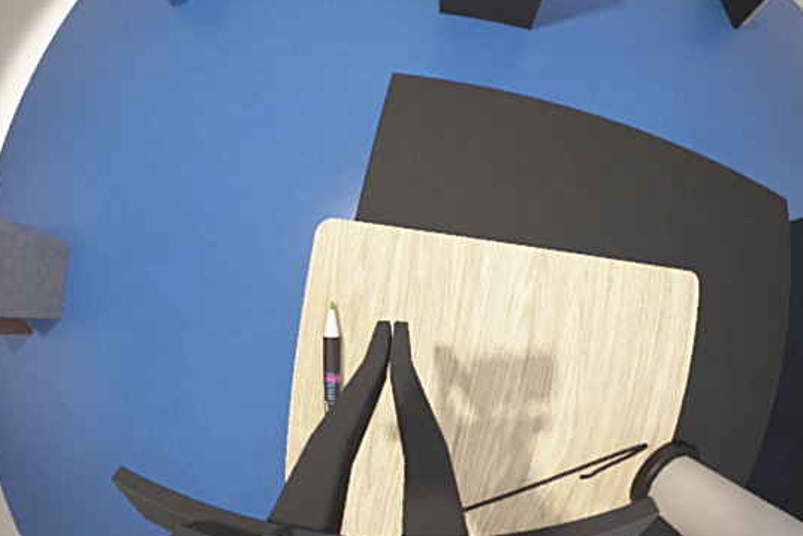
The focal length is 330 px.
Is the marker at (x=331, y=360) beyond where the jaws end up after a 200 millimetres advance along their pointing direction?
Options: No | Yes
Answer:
No
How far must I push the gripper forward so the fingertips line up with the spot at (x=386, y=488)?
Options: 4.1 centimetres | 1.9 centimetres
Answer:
4.1 centimetres
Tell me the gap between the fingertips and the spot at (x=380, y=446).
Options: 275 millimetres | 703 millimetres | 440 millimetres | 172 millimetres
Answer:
172 millimetres
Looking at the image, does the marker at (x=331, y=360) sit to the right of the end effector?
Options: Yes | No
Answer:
No
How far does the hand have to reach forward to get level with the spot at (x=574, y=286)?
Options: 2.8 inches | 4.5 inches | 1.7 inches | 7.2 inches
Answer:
4.5 inches
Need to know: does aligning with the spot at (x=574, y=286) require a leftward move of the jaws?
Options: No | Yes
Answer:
No
